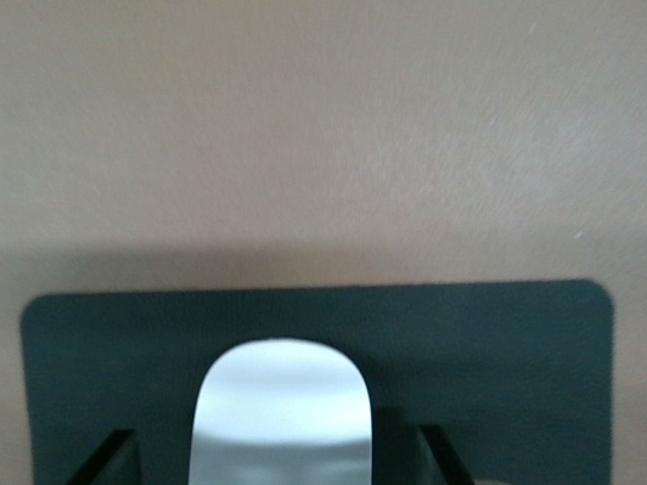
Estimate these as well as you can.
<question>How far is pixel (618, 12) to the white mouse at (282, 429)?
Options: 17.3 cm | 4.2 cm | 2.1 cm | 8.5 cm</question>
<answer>17.3 cm</answer>
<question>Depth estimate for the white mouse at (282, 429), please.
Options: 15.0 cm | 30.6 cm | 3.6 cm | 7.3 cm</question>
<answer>15.0 cm</answer>
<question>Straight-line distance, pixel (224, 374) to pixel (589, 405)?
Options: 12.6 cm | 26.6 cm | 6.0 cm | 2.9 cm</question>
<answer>12.6 cm</answer>
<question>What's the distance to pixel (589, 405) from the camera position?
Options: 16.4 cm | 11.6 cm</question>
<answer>16.4 cm</answer>
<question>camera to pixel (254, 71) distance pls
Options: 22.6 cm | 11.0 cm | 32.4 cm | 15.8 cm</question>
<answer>15.8 cm</answer>
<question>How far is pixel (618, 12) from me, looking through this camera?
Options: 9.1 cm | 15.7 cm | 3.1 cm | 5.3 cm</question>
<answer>15.7 cm</answer>
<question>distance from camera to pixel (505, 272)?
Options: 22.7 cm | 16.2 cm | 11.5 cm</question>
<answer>16.2 cm</answer>
